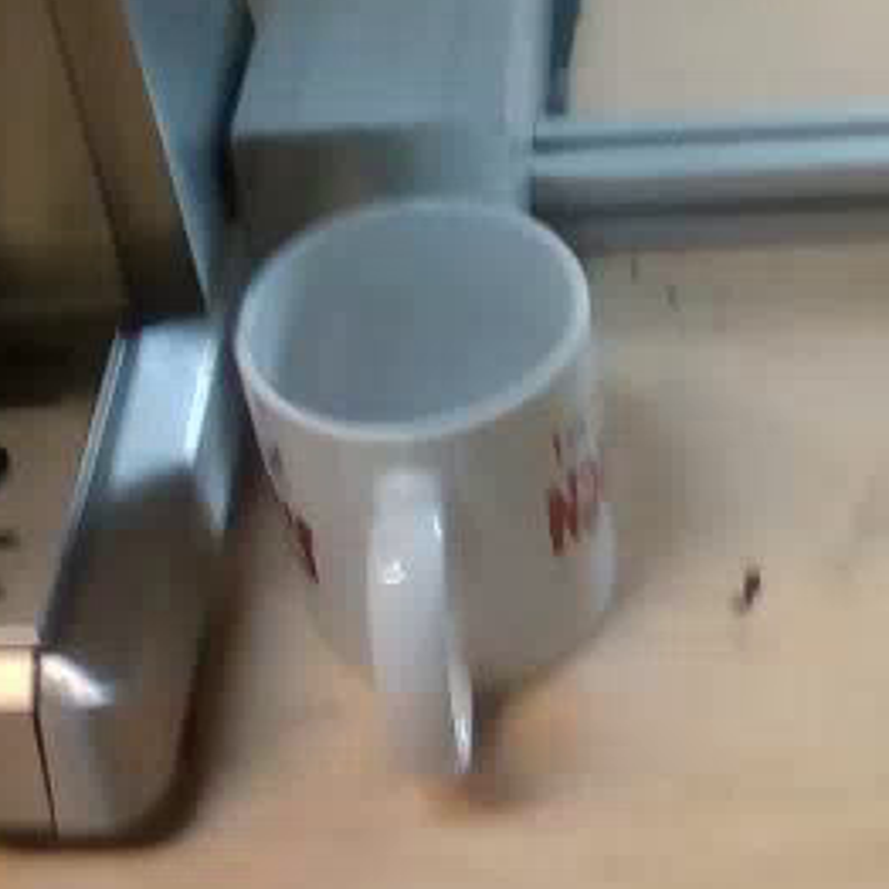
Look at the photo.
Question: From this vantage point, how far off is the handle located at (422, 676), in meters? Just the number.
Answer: 0.43

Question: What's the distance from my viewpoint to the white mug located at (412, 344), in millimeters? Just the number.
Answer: 515

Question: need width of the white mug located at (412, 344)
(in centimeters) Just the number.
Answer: 7

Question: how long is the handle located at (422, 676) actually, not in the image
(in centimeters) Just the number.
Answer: 7

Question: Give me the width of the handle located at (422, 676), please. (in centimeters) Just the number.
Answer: 2

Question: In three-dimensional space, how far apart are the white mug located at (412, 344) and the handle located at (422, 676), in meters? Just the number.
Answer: 0.11

